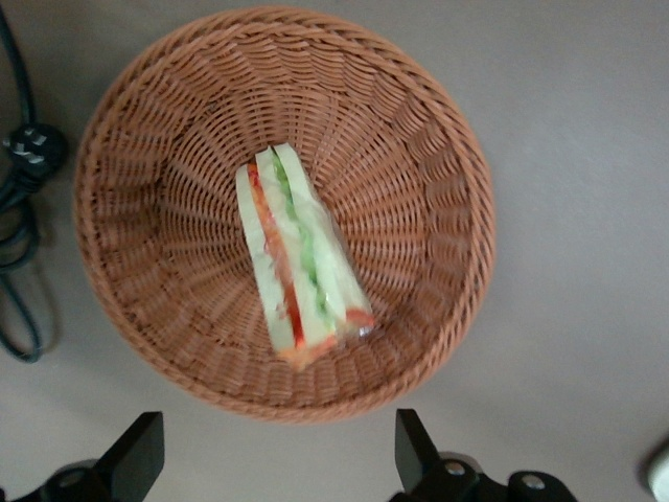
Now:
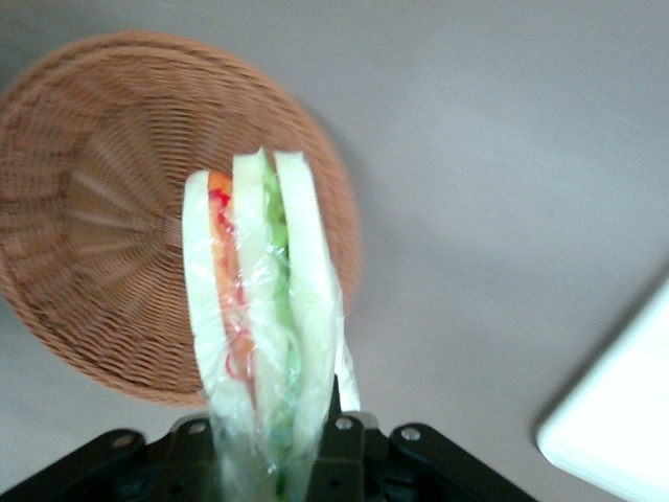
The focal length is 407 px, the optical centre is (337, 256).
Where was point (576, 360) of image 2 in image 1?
out of view
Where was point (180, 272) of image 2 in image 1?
hidden
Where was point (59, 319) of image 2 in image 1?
[146, 320]
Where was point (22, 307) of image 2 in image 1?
[112, 306]
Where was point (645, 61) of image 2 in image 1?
out of view
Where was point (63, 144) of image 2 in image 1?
[165, 130]
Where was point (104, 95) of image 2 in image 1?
[215, 78]
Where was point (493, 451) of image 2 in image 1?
[601, 489]
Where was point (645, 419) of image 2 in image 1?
out of view
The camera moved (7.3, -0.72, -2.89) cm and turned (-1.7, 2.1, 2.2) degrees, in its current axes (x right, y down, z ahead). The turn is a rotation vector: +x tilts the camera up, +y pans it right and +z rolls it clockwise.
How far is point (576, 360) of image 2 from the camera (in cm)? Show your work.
In image 1: out of view, so can't triangulate
Depth by eye ≈ 37.0 cm
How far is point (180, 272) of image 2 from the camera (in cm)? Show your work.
In image 1: hidden, so can't triangulate
Depth by eye ≈ 34.9 cm
